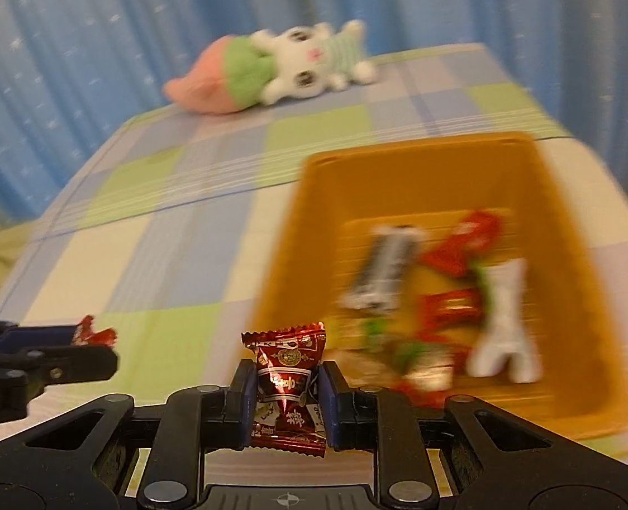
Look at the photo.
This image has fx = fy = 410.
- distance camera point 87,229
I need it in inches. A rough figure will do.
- 22 inches
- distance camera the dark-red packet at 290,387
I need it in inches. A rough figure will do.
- 5 inches
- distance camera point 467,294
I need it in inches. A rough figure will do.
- 11 inches
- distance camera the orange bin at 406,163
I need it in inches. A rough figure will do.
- 14 inches
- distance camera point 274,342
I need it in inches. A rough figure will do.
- 6 inches
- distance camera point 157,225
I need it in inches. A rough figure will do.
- 20 inches
